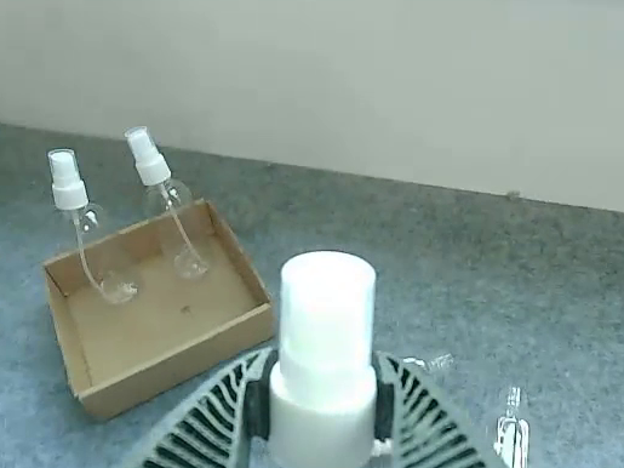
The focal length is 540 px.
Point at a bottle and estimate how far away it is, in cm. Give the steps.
Location: (183, 233)
Edges: (147, 210), (190, 192)
Apparent span = √((190 − 147)² + (210 − 192)²) = 47 px
Real span ≈ 3.8 cm
Depth = focal length × real span ÷ apparent span = 540 × 3.8 ÷ 47 = 43.7 cm
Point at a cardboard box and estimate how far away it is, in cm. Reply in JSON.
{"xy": [130, 351], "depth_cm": 45.5}
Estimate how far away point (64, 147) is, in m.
0.65
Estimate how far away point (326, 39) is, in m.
0.48
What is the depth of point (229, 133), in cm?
60.0
